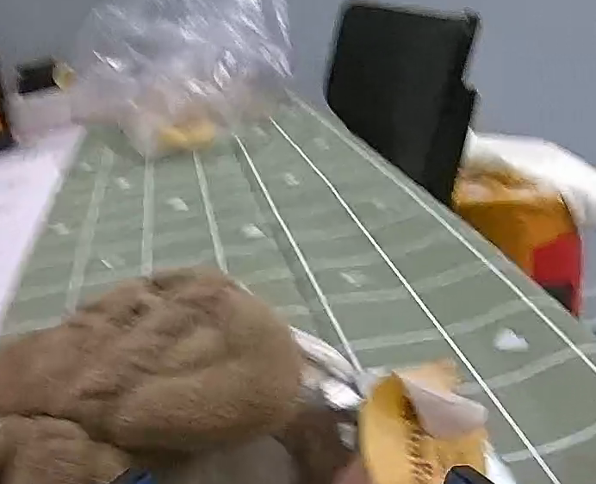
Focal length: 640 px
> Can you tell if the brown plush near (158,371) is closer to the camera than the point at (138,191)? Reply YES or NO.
YES
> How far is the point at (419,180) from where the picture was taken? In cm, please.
~60.0 cm
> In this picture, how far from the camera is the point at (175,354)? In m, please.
~0.204 m
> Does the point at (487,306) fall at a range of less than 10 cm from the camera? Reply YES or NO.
NO
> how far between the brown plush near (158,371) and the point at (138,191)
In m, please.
~0.403 m
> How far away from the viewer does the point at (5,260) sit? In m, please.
~0.469 m
